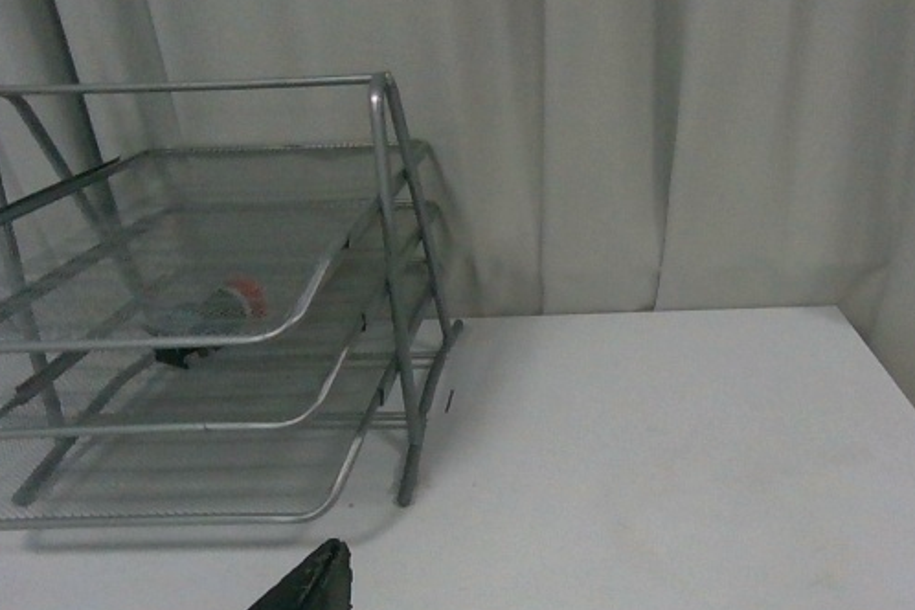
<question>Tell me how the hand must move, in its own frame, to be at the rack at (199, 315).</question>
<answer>left by 23.6 cm, then down by 12.5 cm, then forward by 33.8 cm</answer>
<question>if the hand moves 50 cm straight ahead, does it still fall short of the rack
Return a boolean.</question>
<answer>false</answer>
